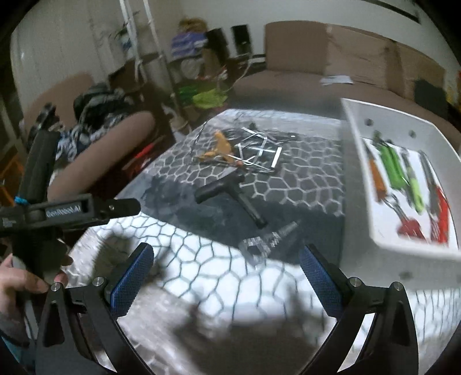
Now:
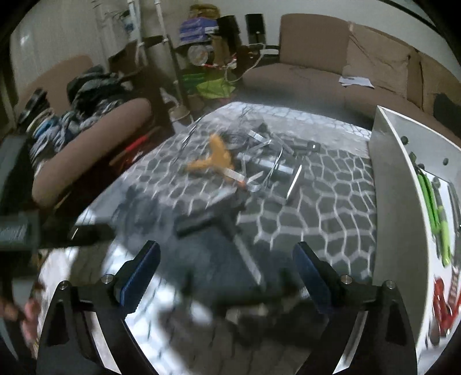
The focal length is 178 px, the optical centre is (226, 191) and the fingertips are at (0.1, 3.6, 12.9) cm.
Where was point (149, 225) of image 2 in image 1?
[174, 199]
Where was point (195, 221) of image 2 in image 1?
[210, 188]
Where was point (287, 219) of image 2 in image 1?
[274, 183]
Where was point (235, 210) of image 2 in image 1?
[238, 180]
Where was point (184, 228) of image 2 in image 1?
[202, 194]
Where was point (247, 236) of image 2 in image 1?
[247, 194]
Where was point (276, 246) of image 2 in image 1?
[268, 199]
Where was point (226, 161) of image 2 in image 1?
[228, 148]
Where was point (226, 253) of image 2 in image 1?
[234, 207]
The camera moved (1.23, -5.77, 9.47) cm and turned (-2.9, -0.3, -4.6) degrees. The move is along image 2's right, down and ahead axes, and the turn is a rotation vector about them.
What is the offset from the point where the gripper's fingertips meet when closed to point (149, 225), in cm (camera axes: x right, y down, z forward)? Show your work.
Same point in image 1: (174, 199)
Lens distortion: too large to triangulate
Depth by eye ≈ 22.9 cm
Right of the camera ≈ -10.8 cm
Down from the camera ≈ 4.8 cm
Offset = (right, down, depth) - fingertips = (-10.8, 4.8, 22.9) - (0.1, 3.6, 12.9) = (-10.9, 1.2, 10.0) cm
Between the fingers? no
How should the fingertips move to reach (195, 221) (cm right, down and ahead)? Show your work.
Same point in image 1: (210, 188)
Lens distortion: small
Without the rotation = (210, 188) rotated by (2.9, 0.3, 4.6) degrees = (212, 178)
Parallax in y = 178 - 221 = -43 px
Pixels from centre = 178 - 191 = -13 px
Depth = (focal length * move down - pixels from centre * move ahead) / parallax = (178 * (-5.77) - (-13) * 9.47) / (-43) = (-1027.06 - (-123.11)) / (-43) = -903.95 / (-43) = 21.0 cm
Right of the camera = (x - centre x) * depth / focal length = (195 - 226) * 21.0 / 178 = -3.7 cm
Down from the camera = (y - centre y) * depth / focal length = (221 - 191) * 21.0 / 178 = 3.5 cm
Offset = (right, down, depth) - fingertips = (-3.7, 3.5, 21.0) - (0.1, 3.6, 12.9) = (-3.8, -0.1, 8.1) cm
Between the fingers? no
